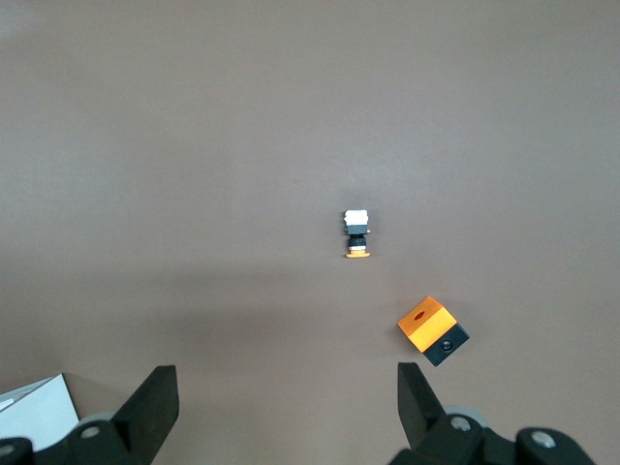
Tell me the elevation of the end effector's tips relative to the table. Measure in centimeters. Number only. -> 46.8
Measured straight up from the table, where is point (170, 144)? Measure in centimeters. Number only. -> 0.0
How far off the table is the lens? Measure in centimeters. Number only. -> 62.8
